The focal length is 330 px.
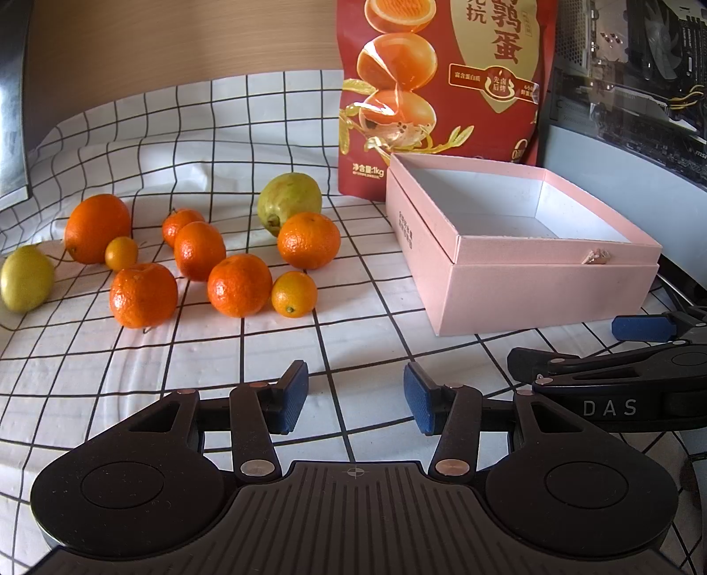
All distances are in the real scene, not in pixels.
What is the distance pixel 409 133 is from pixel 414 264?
0.17 meters

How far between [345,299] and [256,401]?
145 mm

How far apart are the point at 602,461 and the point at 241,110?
45.8 centimetres

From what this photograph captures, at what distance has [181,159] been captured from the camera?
32.0 centimetres

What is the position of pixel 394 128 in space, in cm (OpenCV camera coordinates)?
(4.5, -17.9, 33.1)

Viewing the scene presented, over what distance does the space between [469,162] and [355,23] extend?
0.20m

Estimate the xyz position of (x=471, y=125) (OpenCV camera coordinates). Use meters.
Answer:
(0.131, -0.183, 0.315)

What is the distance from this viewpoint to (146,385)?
0.519 ft

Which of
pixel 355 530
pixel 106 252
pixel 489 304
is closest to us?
pixel 355 530

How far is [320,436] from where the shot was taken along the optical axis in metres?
0.14

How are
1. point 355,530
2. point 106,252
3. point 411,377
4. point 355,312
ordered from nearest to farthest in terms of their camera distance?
point 355,530 → point 411,377 → point 355,312 → point 106,252

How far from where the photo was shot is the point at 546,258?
0.17m

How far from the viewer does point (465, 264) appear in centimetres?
16.9

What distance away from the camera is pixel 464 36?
262mm

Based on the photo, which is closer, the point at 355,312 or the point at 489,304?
the point at 489,304

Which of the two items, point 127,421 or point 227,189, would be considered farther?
point 227,189

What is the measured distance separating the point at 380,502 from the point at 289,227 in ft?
0.71

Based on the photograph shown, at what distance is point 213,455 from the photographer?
5.01 inches

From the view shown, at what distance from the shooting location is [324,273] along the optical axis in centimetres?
25.5

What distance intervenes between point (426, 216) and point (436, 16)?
25.4cm

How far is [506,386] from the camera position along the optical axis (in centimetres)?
16.4

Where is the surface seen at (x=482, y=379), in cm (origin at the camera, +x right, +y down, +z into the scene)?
(7.2, 4.9, 17.0)

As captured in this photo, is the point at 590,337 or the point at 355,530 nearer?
the point at 355,530
